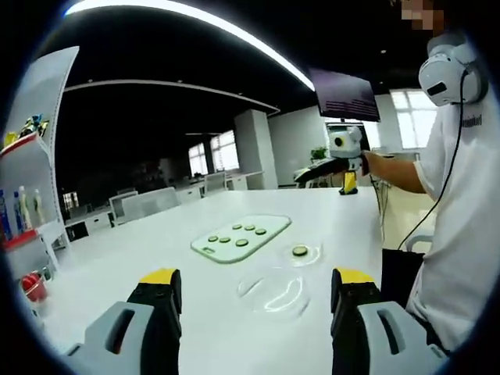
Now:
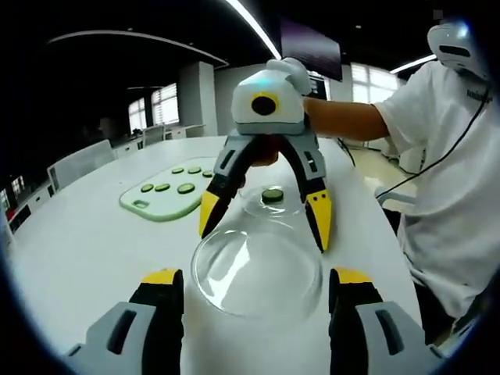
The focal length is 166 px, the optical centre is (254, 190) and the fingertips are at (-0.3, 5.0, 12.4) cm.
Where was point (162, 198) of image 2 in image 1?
[225, 247]
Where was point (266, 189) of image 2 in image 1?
[296, 246]
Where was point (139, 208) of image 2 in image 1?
[208, 253]
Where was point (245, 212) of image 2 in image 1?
[276, 262]
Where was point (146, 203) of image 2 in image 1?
[213, 250]
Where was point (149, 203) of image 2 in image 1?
[215, 250]
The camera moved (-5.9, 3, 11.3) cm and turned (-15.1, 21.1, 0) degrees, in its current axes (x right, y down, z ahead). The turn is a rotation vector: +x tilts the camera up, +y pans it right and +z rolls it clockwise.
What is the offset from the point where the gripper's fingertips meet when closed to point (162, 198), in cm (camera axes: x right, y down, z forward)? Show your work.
Match in image 1: (225, 247)
Lens distortion: too large to triangulate
Depth by eye ≈ 24.9 cm
Right of the camera ≈ -15.6 cm
Down from the camera ≈ 1.3 cm
From the fingertips = (right, down, depth) − fingertips = (-15.6, 1.3, 24.9) − (-0.3, 5.0, 12.4) = (-15.3, -3.7, 12.5) cm
Is that point where the fingertips would close? no
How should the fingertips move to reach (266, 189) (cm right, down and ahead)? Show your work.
Match in image 1: (296, 246)
Lens distortion: too large to triangulate
Depth by eye ≈ 25.8 cm
Right of the camera = (x − centre x) × depth ÷ focal length = (266 − 254) × 25.8 ÷ 166 = 1.9 cm
Down from the camera = (y − centre y) × depth ÷ focal length = (189 − 190) × 25.8 ÷ 166 = -0.2 cm
From the fingertips = (right, down, depth) − fingertips = (1.9, -0.2, 25.8) − (-0.3, 5.0, 12.4) = (2.2, -5.2, 13.4) cm
Is that point where the fingertips would close? no
